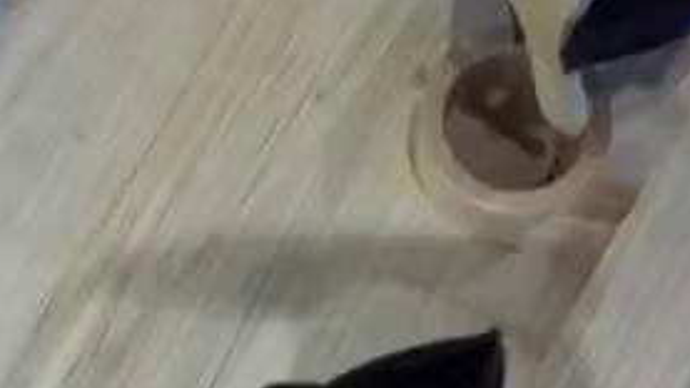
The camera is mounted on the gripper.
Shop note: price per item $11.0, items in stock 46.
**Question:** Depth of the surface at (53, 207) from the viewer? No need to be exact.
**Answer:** Approx. 13 inches

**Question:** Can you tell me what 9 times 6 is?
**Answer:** Nine times six is 54.

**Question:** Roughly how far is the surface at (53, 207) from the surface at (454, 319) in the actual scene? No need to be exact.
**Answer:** Approx. 6 inches

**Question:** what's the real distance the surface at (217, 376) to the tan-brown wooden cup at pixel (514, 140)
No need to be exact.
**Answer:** Approx. 5 inches

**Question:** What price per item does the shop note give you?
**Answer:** The note gives a price of $11.0 per item.

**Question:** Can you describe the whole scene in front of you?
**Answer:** I see a pale, streaked surface that looks like wood, with a round cup-like container that is brown inside toward the upper right. A pale, rounded tool reaches into it from above, and dark pieces that look like my gripper show at the edges. The picture is blurry, and a soft shadow falls across the surface.

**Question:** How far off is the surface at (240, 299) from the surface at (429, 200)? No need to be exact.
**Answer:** Approx. 3 inches

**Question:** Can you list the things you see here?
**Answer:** I see a round cup-like container, a pale tool with a rounded end, dark gripper parts and a light surface with a wood-like grain.

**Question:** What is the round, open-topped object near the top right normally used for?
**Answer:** It is normally used to hold things, such as food, liquid or other contents.

